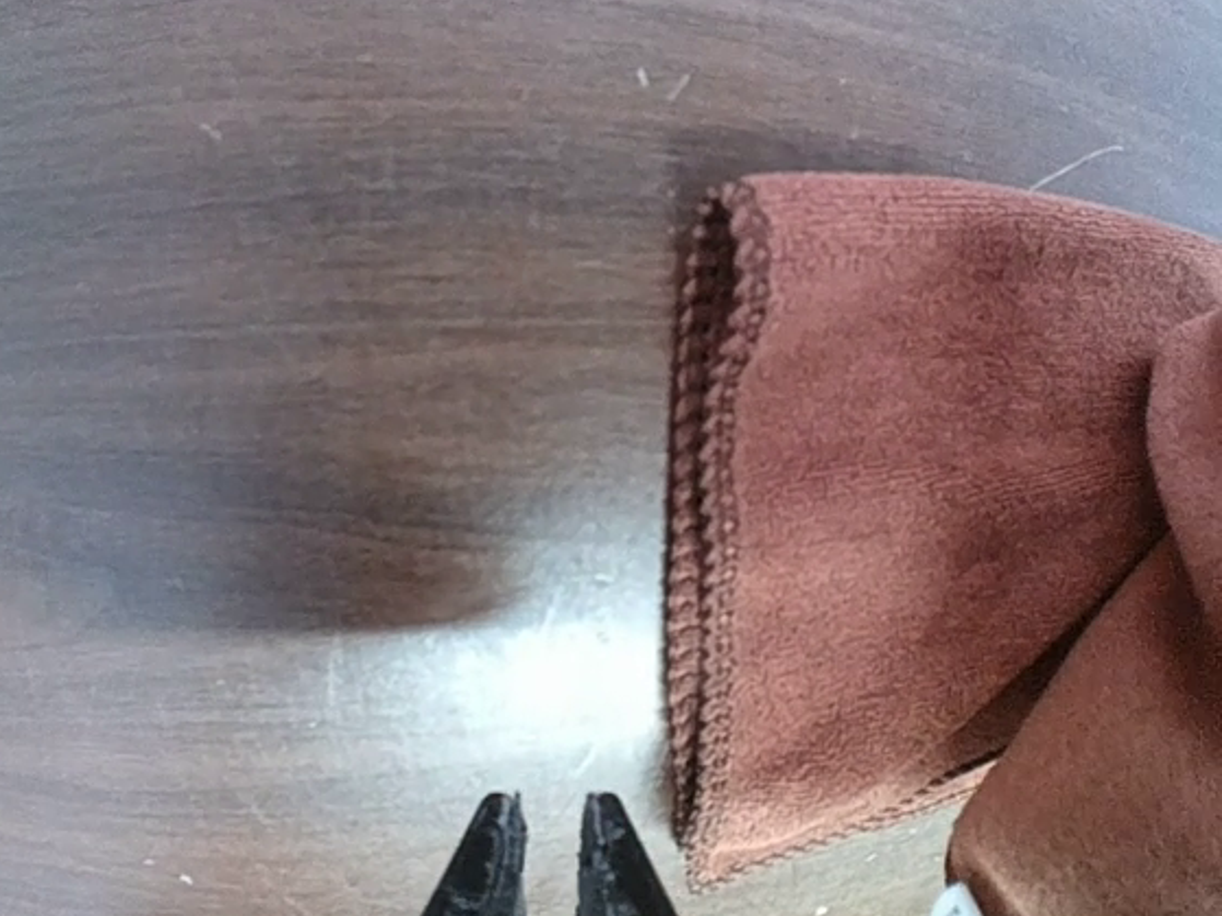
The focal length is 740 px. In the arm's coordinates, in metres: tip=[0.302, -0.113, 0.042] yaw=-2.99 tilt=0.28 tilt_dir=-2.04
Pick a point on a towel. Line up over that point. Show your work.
Towel: at (947, 458)
Going straight down, the gripper lands at: (515, 699)
Gap right in the picture ≈ 0.080 m
Gap up in the picture ≈ 0.044 m
Picture right, in the arm's axes = (cos(yaw), sin(yaw)) = (cos(-2.99), sin(-2.99)) = (-0.989, -0.151)
Picture up, in the arm's axes = (-sin(yaw), cos(yaw)) = (0.151, -0.989)
Move = gap right × picture right + gap up × picture up = 0.080 × (-0.989, -0.151) + 0.044 × (0.151, -0.989) = (-0.072, -0.056) m
Target = tip + move = (0.302, -0.113) + (-0.072, -0.056) = (0.230, -0.169) m
Length of the move = √((-0.072)² + (-0.056)²) = 0.091 m
Lined up before moving (within 0.02 m)? 0.091 ≥ 0.02, so no
